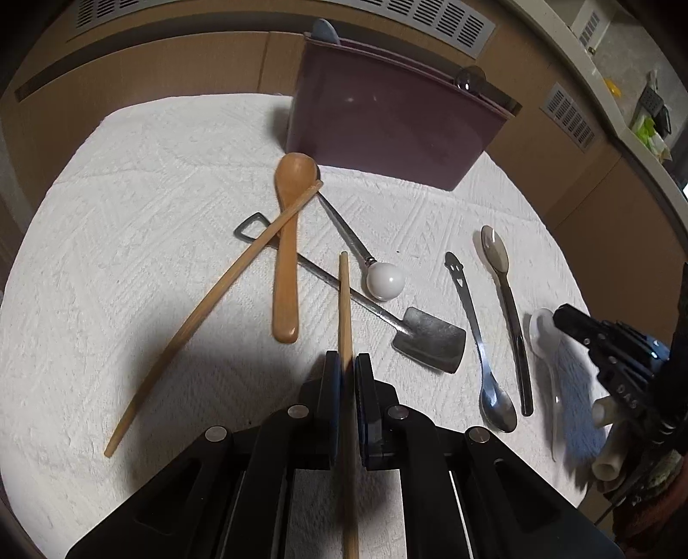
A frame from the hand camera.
- Please tell me the depth of the dark handle at (511,310) as seen from the camera. Give it in cm.
- 18.4 centimeters
- Please tell me the depth of the orange-brown wooden spoon at (286,241) as seen from the camera. Give it in cm.
- 14.9 centimeters
- Please tell me the depth of the pale wooden chopstick at (344,301) as seen from the camera. Give it in cm.
- 14.6 centimeters
- Please tell me the depth of the white textured cloth at (129,215) as seen from the camera. Give it in cm.
- 13.1 centimeters
- Please tell me the depth of pixel (334,391) as seen from the camera. Give it in cm.
- 8.5 centimeters
